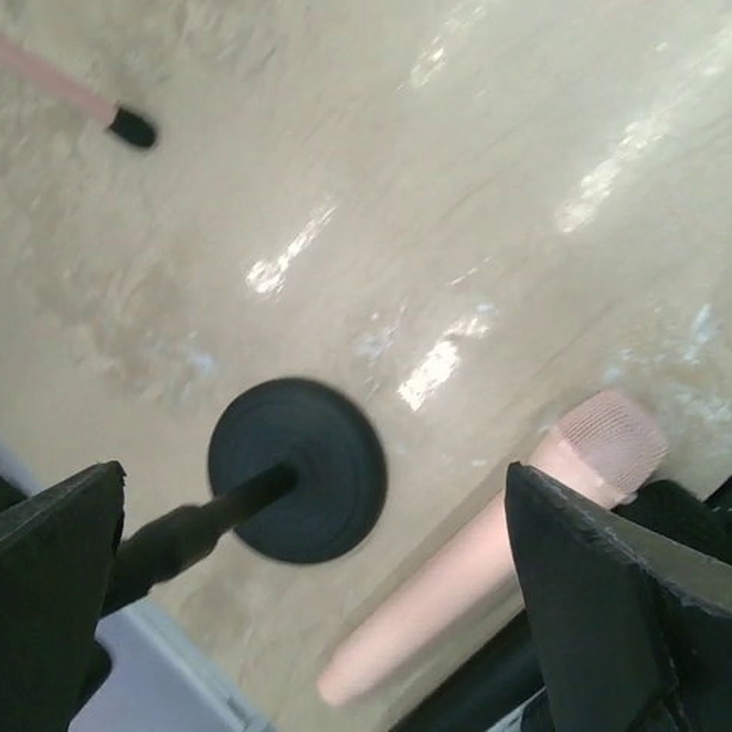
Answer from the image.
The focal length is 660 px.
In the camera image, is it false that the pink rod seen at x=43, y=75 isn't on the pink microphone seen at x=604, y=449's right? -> No.
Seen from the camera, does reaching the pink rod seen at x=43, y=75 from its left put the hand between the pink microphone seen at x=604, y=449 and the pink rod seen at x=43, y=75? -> No.
